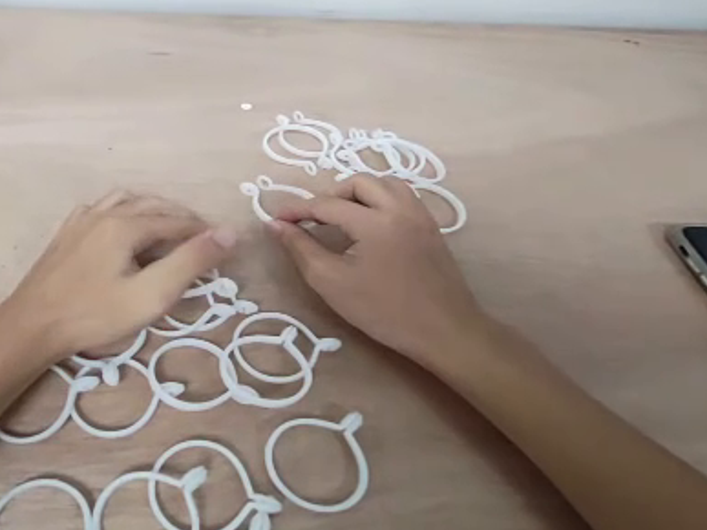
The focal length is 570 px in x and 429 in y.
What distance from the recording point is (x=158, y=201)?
0.300 m

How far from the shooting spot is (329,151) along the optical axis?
1.331 ft

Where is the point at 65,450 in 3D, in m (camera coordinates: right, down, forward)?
(-0.127, 0.110, 0.262)

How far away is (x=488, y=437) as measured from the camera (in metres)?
0.328

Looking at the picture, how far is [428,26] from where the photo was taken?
566 millimetres

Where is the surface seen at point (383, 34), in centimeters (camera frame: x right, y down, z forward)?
(3.8, -29.3, 54.2)

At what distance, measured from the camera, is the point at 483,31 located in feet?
1.887

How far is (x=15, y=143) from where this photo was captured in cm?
34.6

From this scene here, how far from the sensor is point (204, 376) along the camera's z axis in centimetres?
30.2

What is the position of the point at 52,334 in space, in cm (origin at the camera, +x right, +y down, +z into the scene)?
(-12.7, 4.4, 23.7)

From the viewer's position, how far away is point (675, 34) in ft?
2.098

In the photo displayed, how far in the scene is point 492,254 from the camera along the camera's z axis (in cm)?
39.8
